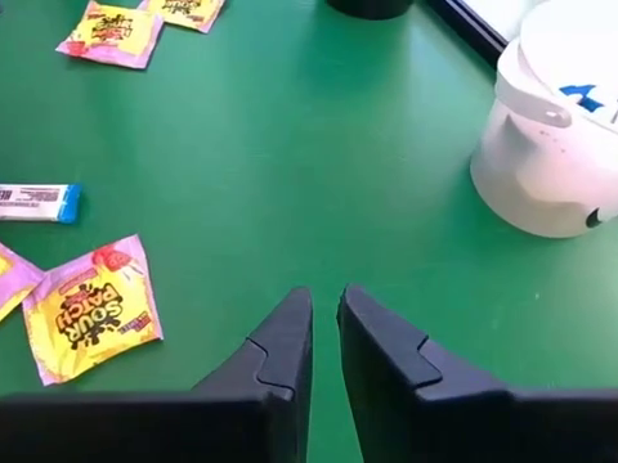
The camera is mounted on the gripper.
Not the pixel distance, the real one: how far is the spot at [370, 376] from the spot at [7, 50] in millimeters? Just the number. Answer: 465
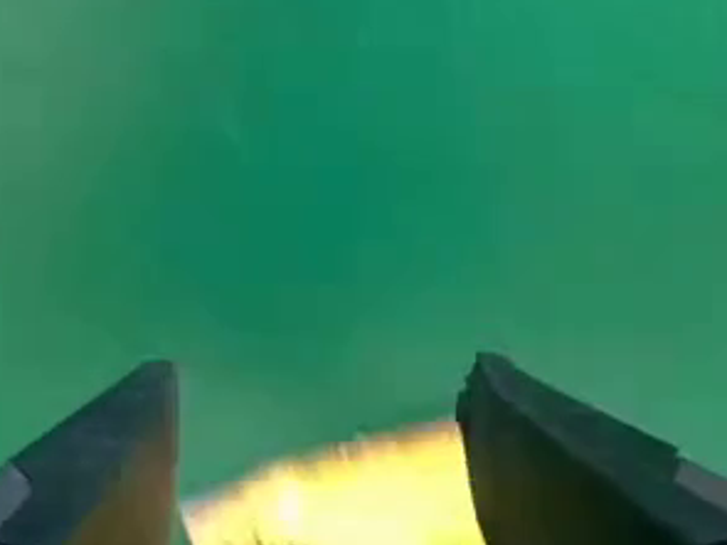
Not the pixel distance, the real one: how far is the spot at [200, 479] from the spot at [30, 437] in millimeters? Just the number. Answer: 37
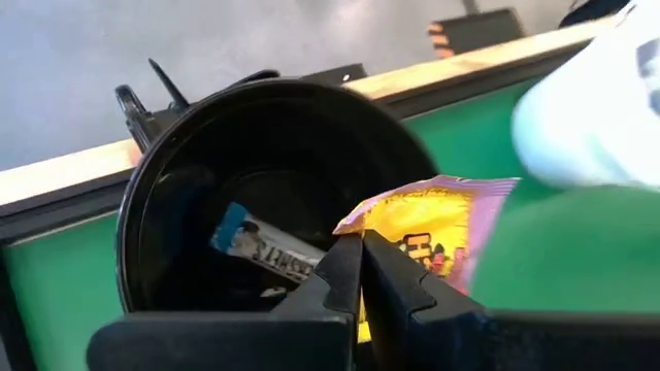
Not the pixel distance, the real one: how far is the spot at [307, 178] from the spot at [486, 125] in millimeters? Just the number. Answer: 192
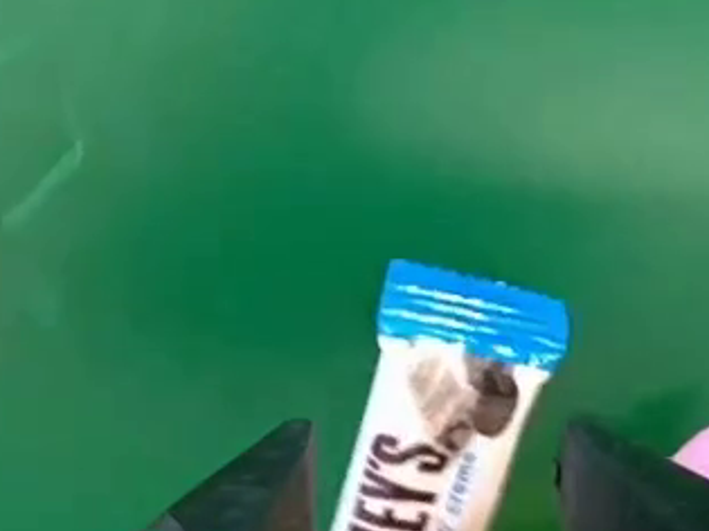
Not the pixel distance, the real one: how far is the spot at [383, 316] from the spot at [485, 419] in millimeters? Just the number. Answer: 26
